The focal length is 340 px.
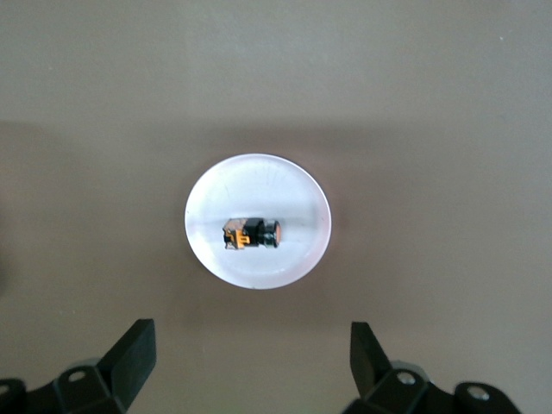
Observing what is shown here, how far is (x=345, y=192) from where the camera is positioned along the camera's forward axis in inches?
16.79

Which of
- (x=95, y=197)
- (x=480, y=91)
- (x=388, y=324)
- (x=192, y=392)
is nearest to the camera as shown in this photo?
(x=480, y=91)

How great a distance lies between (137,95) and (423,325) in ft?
1.642

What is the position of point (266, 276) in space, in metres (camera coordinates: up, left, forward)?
(-0.094, 0.015, 0.462)

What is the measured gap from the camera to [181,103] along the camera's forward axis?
39.4 cm

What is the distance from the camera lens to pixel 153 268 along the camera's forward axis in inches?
18.58

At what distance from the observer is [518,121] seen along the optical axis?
39.0cm

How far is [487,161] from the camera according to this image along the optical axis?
1.338 feet

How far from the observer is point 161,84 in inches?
15.21

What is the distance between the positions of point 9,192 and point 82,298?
6.96 inches

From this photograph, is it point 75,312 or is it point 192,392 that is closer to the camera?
point 75,312

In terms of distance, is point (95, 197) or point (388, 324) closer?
point (95, 197)

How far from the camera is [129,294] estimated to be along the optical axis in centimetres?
48.8

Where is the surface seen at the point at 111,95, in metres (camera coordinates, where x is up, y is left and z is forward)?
(0.134, 0.197, 0.392)

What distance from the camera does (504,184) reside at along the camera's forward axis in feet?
1.369

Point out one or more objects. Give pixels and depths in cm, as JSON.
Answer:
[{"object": "orange switch", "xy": [251, 234], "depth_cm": 40.6}, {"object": "pink plate", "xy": [260, 177], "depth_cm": 42.0}]

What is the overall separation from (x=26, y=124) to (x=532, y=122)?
610 mm

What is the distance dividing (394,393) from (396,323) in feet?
1.425
